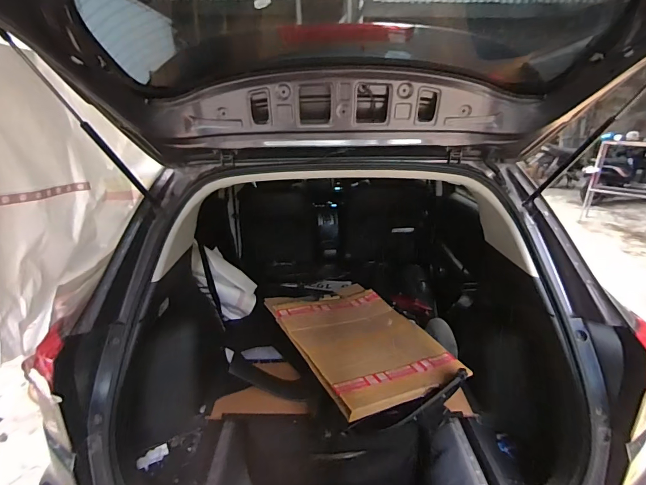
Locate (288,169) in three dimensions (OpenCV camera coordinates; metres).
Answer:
(-0.121, -0.254, 1.270)

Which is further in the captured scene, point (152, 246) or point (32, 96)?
point (152, 246)

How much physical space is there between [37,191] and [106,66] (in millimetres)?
317

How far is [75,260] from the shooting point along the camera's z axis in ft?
3.268

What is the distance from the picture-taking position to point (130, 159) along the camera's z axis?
104.7 cm

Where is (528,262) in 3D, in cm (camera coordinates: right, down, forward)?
(58.1, 5.5, 103.3)

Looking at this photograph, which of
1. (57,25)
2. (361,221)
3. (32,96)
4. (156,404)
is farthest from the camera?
(361,221)

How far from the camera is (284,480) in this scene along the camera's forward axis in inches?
46.60

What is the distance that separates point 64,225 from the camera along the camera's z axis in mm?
875

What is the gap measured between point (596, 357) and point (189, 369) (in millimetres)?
1272

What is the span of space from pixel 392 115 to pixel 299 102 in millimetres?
268

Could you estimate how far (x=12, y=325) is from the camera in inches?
30.42

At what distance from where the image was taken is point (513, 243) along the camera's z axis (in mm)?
1089

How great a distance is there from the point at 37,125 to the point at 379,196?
6.789ft

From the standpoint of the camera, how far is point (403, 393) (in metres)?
1.170

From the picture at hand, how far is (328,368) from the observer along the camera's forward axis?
1.233m

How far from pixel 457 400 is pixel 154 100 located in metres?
1.376

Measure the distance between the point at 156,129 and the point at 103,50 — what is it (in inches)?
9.00

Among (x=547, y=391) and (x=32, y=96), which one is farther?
(x=547, y=391)

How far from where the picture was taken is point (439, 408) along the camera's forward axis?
126.4 centimetres

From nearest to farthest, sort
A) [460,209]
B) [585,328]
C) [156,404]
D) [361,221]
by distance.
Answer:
[585,328] → [156,404] → [460,209] → [361,221]

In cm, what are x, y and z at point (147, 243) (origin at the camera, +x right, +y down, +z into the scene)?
(-52.8, 0.3, 109.8)
